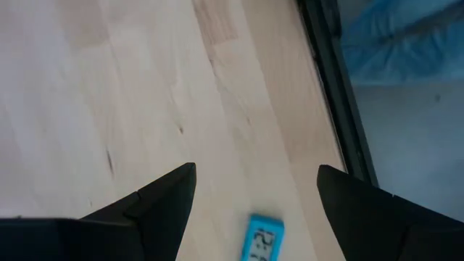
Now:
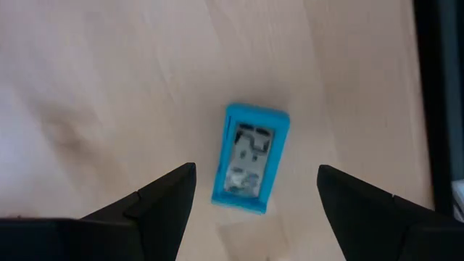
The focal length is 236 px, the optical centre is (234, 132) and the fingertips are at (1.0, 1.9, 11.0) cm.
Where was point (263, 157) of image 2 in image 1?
[269, 248]
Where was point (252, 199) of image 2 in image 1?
out of view
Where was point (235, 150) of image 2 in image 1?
[254, 243]
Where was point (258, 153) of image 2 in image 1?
[266, 245]
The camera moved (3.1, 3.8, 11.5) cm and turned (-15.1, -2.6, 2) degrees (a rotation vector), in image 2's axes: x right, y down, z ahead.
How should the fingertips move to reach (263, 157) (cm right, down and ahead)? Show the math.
Match in image 1: (269, 248)
Lens distortion: small, but there's too little parallax to triangulate reliably
Estimated depth ~ 13.6 cm
Right of the camera = (x - centre x) * depth / focal length = (263 - 234) * 13.6 / 236 = 1.7 cm
Down from the camera = (y - centre y) * depth / focal length = (157 - 132) * 13.6 / 236 = 1.4 cm
From the fingertips = (right, down, depth) - fingertips = (1.7, 1.4, 13.6) - (1.0, 1.9, 11.0) = (0.7, -0.5, 2.6) cm
Between the fingers? no
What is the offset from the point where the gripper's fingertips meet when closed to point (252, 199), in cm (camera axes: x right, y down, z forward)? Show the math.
Match in image 1: out of view, so can't triangulate
Estimated depth ~ 14.6 cm
Right of the camera = (x - centre x) * depth / focal length = (252 - 234) * 14.6 / 236 = 1.1 cm
Down from the camera = (y - centre y) * depth / focal length = (199 - 132) * 14.6 / 236 = 4.1 cm
From the fingertips = (right, down, depth) - fingertips = (1.1, 4.1, 14.6) - (1.0, 1.9, 11.0) = (0.1, 2.2, 3.6) cm
Between the fingers? no
